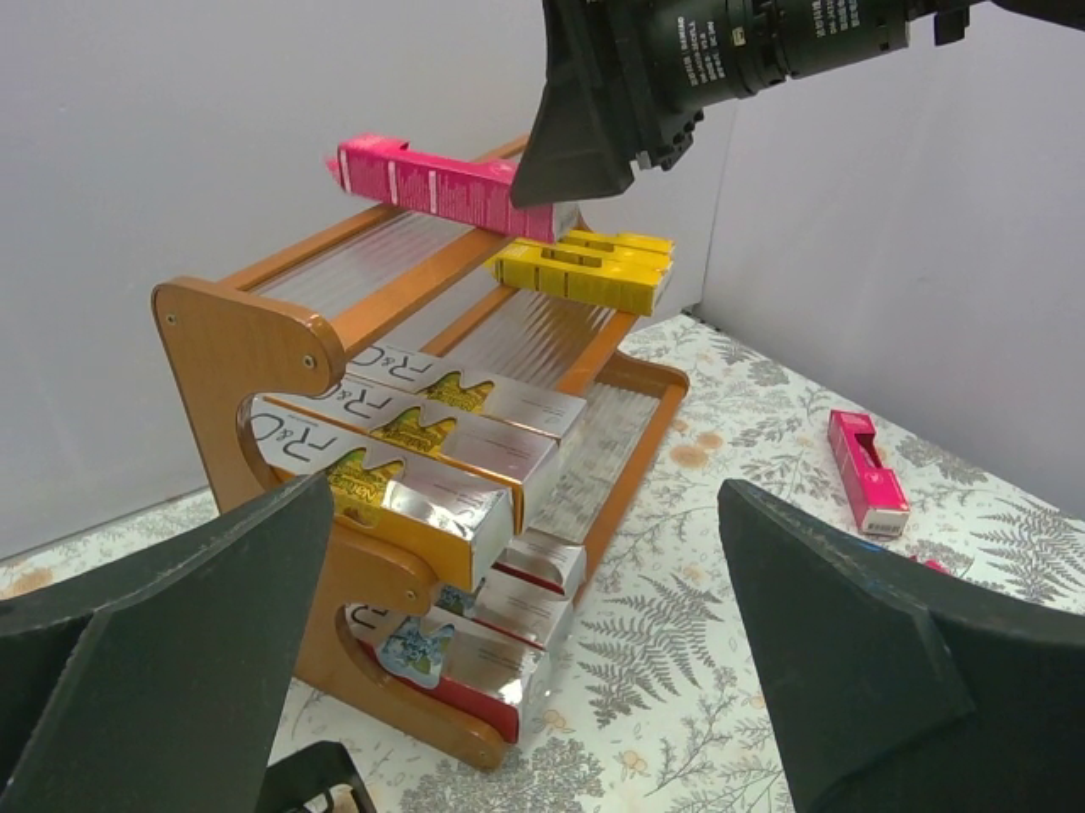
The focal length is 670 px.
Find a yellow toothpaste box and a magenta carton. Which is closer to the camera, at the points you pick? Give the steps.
Yellow toothpaste box: pixel (446, 515), depth ≈ 34.0 cm
Magenta carton: pixel (378, 168), depth ≈ 41.7 cm
Depths: 34.0 < 41.7
Answer: yellow toothpaste box
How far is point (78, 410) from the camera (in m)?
0.563
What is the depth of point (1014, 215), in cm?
64.0
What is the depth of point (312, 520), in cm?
13.9
